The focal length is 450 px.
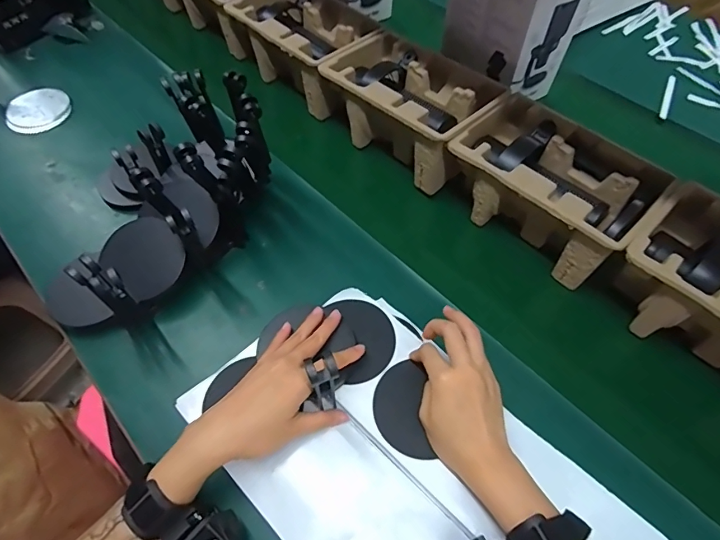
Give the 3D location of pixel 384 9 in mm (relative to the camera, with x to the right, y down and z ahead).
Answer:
(49, -516, 883)

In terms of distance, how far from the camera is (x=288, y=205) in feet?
1.92

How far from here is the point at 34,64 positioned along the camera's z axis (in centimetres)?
80.2

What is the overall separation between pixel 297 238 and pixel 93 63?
0.56 m

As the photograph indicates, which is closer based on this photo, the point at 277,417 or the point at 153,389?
the point at 277,417

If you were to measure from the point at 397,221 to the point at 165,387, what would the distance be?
15.54 inches

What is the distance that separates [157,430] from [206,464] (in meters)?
0.15

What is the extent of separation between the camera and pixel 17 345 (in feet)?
3.41

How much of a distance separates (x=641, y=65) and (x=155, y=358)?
3.039 feet

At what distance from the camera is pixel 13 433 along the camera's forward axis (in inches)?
27.37

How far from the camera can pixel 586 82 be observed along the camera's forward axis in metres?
0.78

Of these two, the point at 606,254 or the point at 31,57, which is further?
the point at 31,57

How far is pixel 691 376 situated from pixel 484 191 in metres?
0.32

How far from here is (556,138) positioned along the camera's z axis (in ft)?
1.75

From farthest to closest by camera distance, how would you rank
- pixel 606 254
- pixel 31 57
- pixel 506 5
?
pixel 31 57
pixel 506 5
pixel 606 254

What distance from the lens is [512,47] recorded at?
64.6 cm

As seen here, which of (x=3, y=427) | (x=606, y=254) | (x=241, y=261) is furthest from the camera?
(x=3, y=427)

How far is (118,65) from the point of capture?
786mm

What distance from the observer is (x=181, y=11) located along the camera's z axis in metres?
0.89

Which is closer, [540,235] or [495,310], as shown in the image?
[540,235]

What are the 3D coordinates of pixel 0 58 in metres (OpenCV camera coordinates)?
(-0.652, -0.384, 0.808)

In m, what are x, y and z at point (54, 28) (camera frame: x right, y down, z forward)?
(-0.554, -0.437, 0.808)

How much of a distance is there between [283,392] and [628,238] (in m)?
0.37
